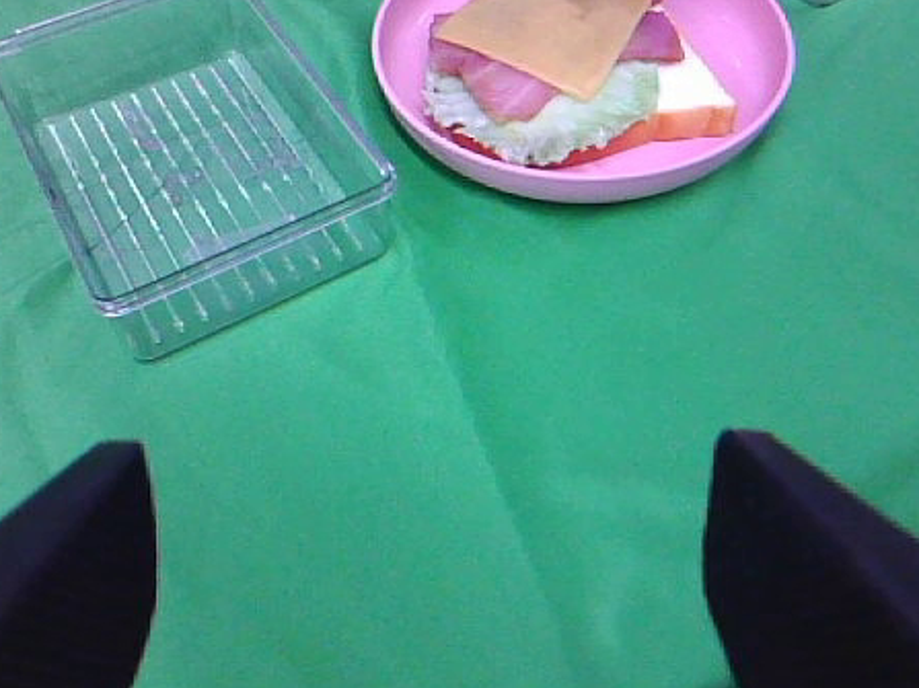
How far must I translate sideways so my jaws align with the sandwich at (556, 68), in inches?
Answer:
Right by 2.6 in
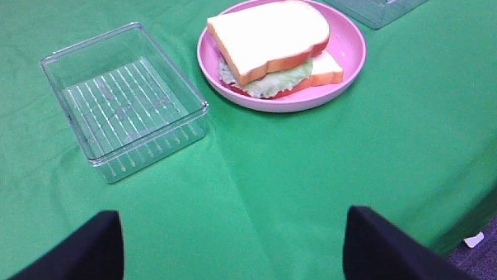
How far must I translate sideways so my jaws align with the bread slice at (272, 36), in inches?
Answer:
Right by 2.2 in
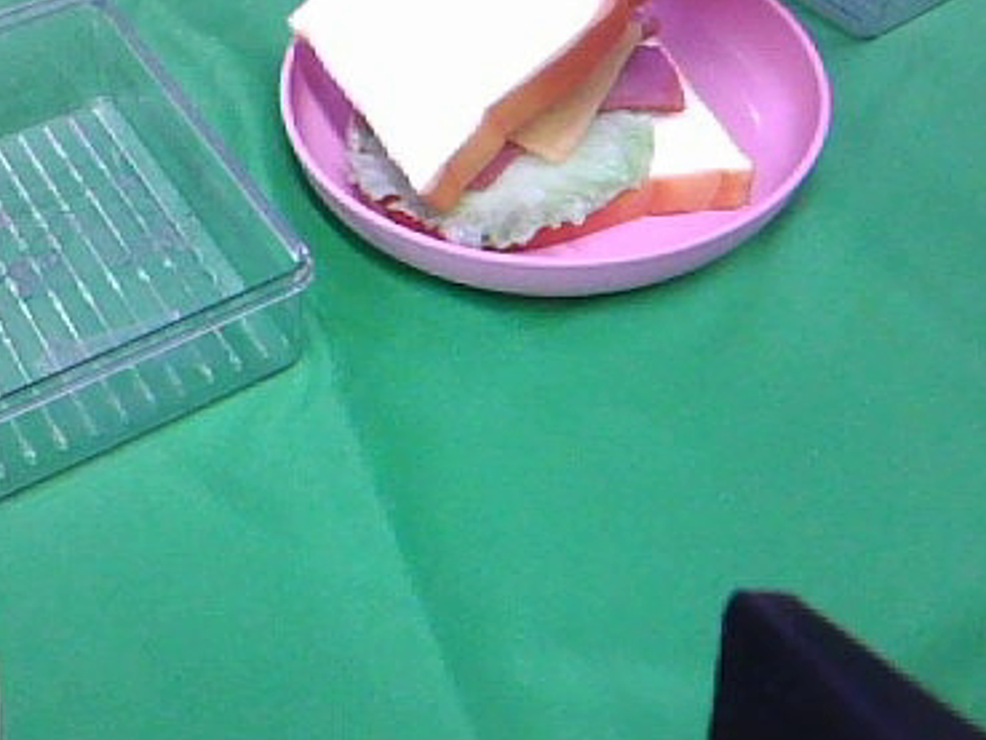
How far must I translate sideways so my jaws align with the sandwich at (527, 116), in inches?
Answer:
Right by 2.7 in
